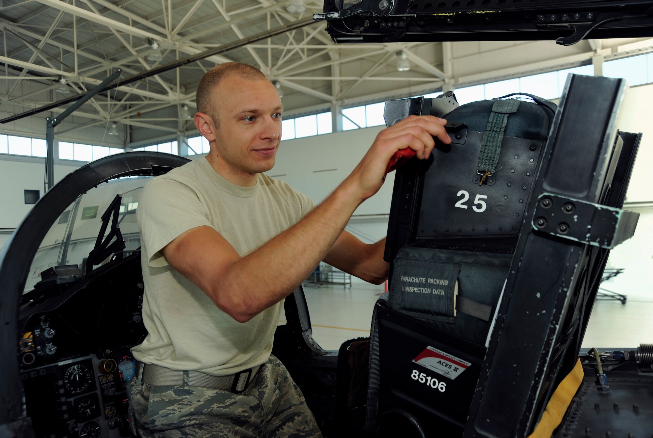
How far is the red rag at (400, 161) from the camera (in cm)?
120.6
